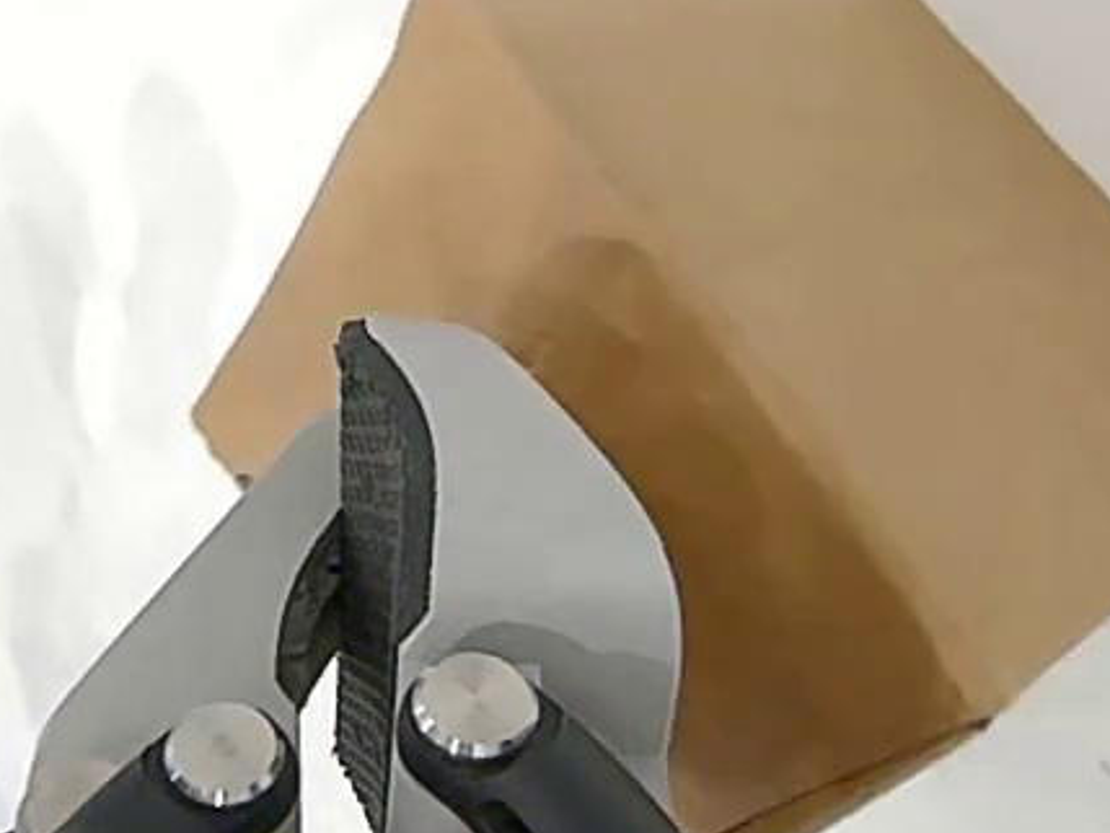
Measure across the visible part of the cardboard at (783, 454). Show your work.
Real span ≈ 8.6 cm
Edges: (396, 46), (1010, 694)
Apparent span = sqrt((1010 - 396)^2 + (694 - 46)^2) = 893 px
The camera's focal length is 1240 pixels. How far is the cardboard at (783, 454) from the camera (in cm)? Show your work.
Depth = focal length * real span / apparent span = 1240 * 8.6 / 893 = 11.9 cm
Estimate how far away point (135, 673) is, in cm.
9.4
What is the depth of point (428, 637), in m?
0.093
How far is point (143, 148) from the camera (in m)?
0.330
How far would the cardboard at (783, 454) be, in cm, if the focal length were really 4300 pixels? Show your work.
Depth = focal length * real span / apparent span = 4300 * 8.6 / 893 = 41.4 cm
